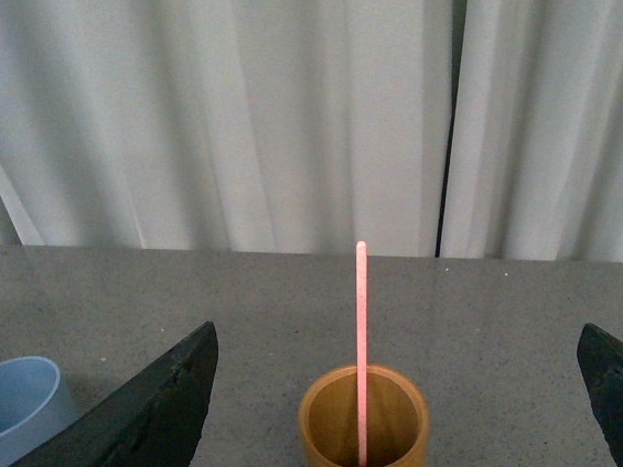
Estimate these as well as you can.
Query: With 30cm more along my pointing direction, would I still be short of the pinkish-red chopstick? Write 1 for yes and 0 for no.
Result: 0
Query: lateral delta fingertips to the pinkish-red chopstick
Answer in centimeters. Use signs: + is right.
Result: -0.3
